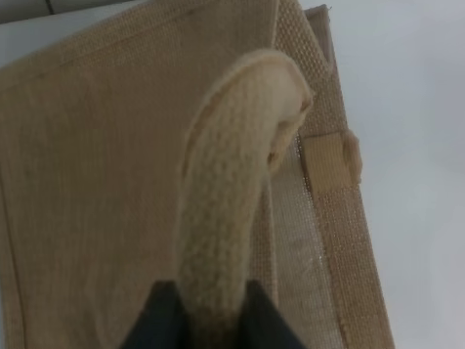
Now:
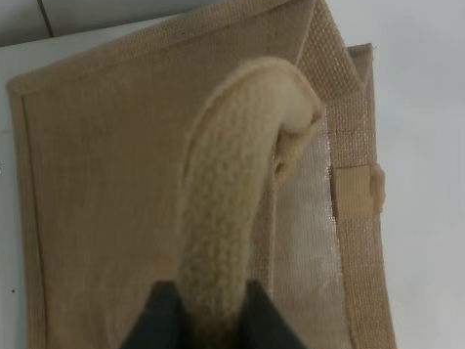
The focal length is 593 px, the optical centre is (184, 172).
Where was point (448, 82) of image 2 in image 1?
[464, 62]
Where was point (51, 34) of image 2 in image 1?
[46, 11]
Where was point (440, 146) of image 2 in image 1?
[453, 129]
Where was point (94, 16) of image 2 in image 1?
out of view
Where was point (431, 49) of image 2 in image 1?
[446, 26]
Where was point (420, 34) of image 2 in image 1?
[435, 11]
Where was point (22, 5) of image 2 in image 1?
out of view
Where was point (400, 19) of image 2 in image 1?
out of view
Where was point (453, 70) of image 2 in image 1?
out of view
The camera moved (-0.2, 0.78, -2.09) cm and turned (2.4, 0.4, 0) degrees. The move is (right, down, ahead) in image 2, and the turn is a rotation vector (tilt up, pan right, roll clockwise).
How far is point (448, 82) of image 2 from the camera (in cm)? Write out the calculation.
Match in image 1: (464, 62)
Lens distortion: small
Without the rotation = (464, 62) rotated by (-2.4, -0.4, 0) degrees = (457, 88)
Parallax in x = 457 - 448 = 9 px, too small to triangulate
Depth by eye: about 52.9 cm
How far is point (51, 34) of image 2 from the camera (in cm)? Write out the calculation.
Match in image 1: (46, 11)
Lens distortion: small
Without the rotation = (46, 11) rotated by (-2.4, -0.4, 0) degrees = (43, 37)
Parallax in x = 43 - 51 = -8 px, too small to triangulate
Depth by eye: about 57.9 cm
